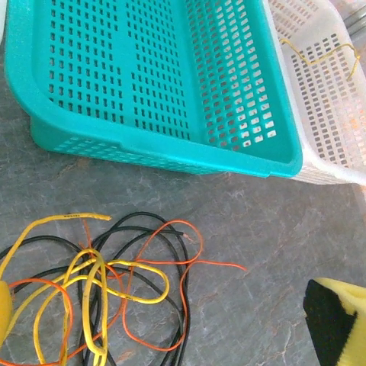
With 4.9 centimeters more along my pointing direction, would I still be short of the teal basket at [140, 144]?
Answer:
Yes
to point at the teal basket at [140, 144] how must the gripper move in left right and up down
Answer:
Left 0.9 centimeters and up 1.5 centimeters
